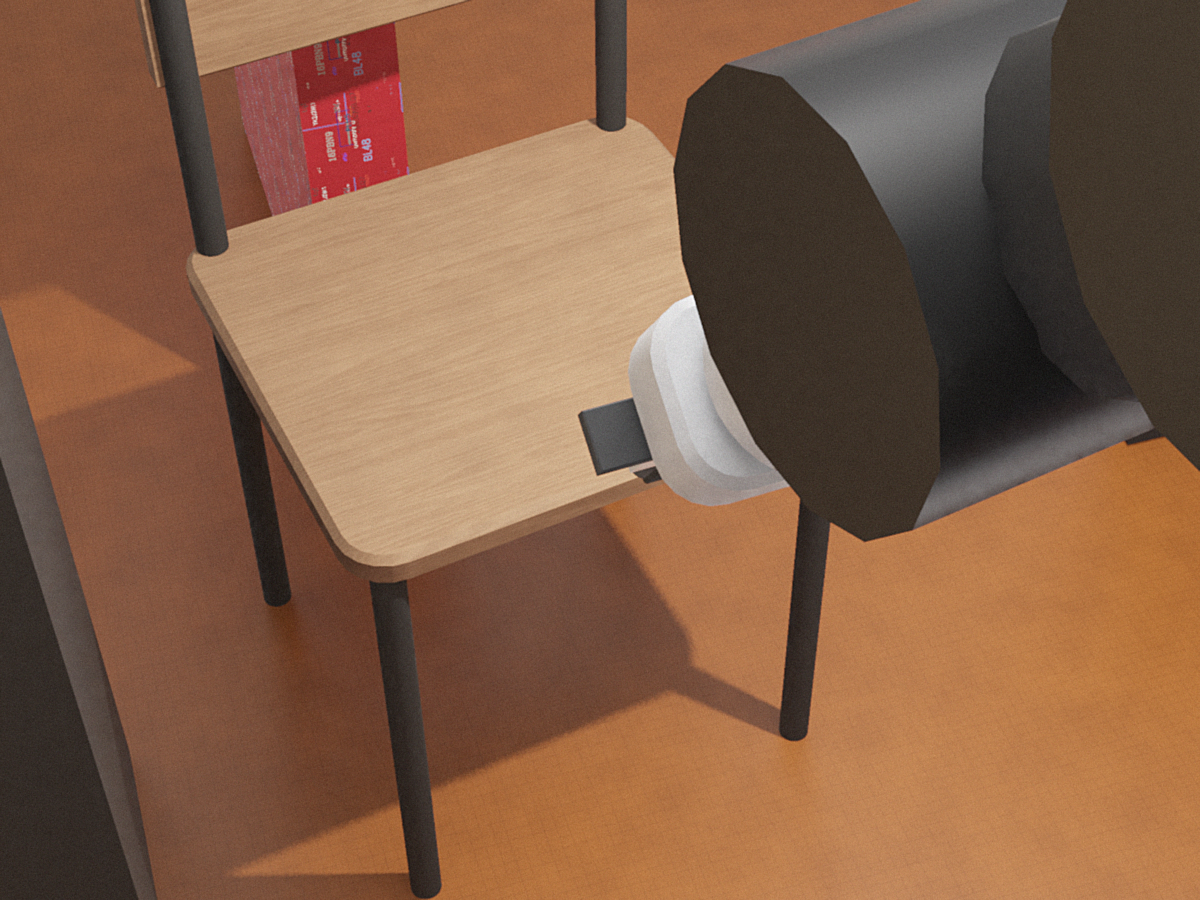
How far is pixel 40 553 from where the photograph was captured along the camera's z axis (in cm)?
135.3

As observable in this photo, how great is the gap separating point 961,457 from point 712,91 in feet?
0.283

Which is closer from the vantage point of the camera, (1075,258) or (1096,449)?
(1075,258)

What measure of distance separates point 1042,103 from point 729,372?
0.108m

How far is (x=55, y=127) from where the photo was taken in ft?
8.591

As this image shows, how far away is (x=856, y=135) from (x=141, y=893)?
1.376 m

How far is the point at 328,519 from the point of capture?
152.1 centimetres

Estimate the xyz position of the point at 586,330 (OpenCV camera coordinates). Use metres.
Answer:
(-0.011, -0.097, 1.660)

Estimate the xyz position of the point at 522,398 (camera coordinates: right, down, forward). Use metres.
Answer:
(-0.061, -0.040, 1.606)

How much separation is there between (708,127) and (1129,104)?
0.404 feet

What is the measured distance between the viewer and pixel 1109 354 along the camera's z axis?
34.4 cm

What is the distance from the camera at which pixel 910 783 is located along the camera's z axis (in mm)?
1902

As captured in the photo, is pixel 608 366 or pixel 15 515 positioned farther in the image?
pixel 608 366

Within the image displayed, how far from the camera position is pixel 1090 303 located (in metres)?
0.312

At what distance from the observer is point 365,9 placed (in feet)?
5.417

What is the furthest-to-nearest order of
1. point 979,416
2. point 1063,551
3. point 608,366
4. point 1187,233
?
point 1063,551, point 608,366, point 979,416, point 1187,233

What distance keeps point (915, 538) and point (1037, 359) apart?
1.778 m

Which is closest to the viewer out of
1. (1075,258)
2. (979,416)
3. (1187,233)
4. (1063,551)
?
(1187,233)

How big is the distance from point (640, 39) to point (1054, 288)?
2460 millimetres

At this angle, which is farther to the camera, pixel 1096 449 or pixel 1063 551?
pixel 1063 551

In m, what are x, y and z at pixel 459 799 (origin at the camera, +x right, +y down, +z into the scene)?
(-0.130, 0.324, 1.894)

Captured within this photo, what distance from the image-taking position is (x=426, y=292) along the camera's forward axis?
1.694 meters

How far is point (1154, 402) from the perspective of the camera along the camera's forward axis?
305 millimetres
